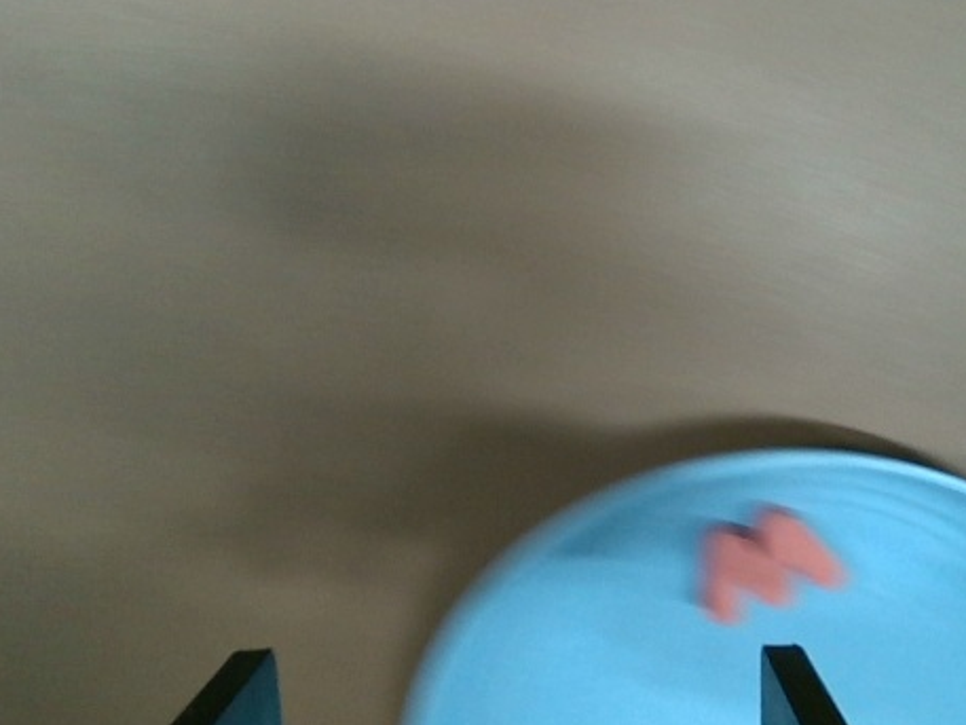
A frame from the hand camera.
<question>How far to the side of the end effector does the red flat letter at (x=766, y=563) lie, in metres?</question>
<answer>right by 0.061 m</answer>
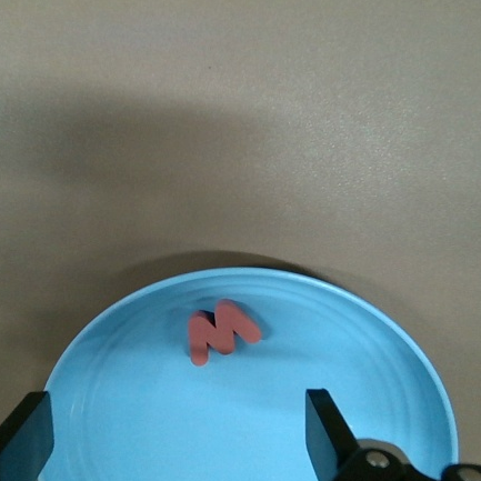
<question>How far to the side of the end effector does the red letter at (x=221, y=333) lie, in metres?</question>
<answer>right by 0.018 m</answer>
